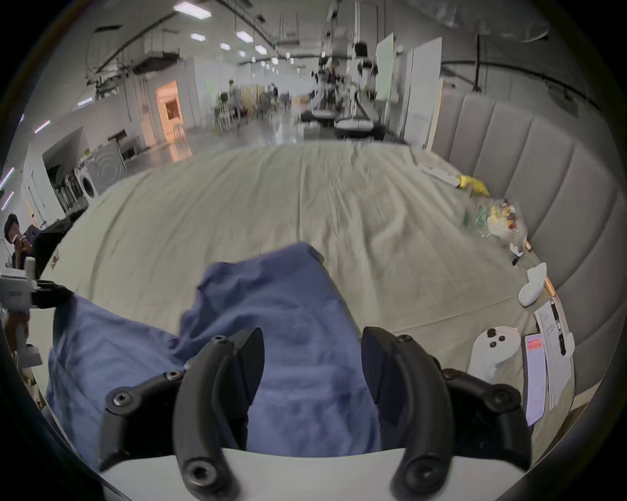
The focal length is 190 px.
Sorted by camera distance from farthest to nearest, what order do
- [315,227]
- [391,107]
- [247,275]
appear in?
[391,107]
[315,227]
[247,275]

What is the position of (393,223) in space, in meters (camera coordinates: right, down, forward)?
(0.142, -0.049, 0.310)

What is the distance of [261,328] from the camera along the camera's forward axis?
0.194 m

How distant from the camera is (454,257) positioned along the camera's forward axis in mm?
253

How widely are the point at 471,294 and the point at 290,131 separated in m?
3.738

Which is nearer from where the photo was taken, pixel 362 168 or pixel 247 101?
pixel 362 168

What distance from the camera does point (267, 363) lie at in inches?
6.61

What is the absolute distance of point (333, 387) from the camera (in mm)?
149

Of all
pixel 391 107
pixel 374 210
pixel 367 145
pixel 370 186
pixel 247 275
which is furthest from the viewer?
pixel 391 107

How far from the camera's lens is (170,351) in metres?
0.162

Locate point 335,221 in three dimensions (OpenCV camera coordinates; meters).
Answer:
(0.038, -0.050, 0.317)

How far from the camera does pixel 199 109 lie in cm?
411.7

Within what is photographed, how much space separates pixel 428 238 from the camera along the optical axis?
0.929 ft

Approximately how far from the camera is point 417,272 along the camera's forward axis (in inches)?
9.42

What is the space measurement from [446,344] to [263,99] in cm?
669.6

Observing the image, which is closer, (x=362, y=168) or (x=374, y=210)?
(x=374, y=210)

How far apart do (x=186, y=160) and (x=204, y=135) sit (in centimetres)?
500.9

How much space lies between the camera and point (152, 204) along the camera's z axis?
1.347 feet

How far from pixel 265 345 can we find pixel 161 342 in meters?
0.147

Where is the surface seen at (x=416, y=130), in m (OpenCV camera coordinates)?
(1.520, -1.771, 2.087)

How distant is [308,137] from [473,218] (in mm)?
2864

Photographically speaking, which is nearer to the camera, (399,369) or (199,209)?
(399,369)

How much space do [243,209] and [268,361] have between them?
28.5 centimetres
